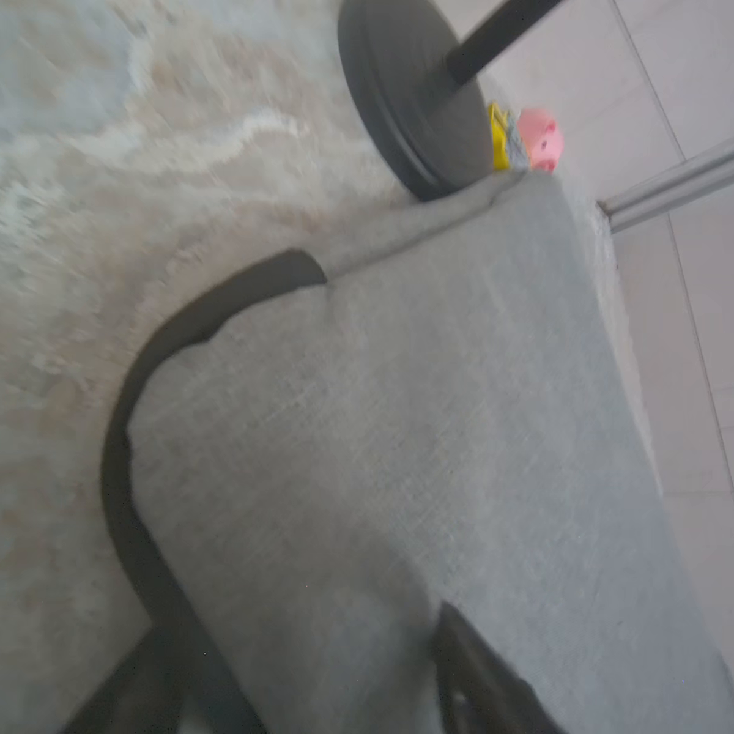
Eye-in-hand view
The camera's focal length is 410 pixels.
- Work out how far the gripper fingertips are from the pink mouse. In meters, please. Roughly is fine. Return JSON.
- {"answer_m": 0.32}
